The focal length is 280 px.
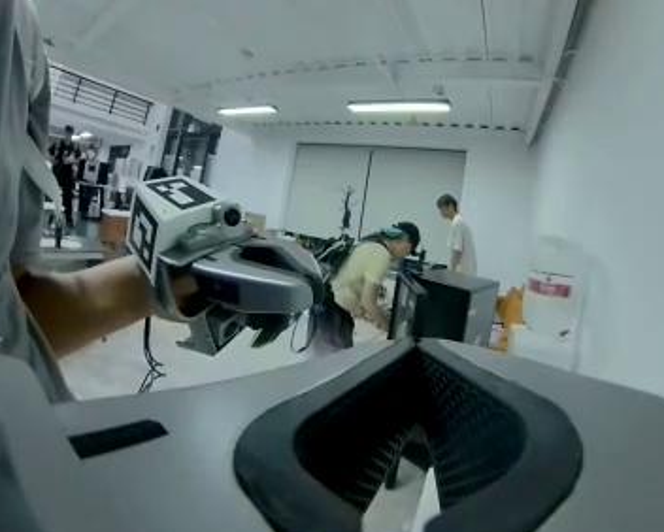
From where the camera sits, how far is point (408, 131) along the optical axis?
380.9cm

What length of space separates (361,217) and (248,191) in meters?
2.395

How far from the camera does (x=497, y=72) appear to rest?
179.5 cm

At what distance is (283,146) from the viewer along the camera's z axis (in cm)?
490.8

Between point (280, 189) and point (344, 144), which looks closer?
point (344, 144)

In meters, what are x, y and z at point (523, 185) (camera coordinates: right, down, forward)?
(2.517, -0.997, 3.105)

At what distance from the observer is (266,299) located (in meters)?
0.228

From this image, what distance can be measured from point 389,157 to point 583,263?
3.516 m

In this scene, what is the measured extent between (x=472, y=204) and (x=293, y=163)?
3.128 meters

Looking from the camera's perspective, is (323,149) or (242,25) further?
(323,149)

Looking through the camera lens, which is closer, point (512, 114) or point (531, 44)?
point (531, 44)

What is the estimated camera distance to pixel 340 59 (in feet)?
8.214

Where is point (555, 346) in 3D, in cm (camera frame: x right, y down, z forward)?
(92.8, 40.6, 100.8)

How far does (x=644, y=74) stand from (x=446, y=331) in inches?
50.59

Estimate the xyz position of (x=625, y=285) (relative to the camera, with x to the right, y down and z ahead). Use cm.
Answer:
(93.6, 12.8, 63.9)

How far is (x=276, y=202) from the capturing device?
5141mm

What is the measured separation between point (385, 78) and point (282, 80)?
142.6cm

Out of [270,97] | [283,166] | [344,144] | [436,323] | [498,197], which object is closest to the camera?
[436,323]

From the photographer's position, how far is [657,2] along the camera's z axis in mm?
236

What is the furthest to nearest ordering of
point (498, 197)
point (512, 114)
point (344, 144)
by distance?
point (344, 144), point (498, 197), point (512, 114)

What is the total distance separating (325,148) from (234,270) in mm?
4724

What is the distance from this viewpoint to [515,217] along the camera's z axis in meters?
3.212

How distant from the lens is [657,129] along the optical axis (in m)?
0.407
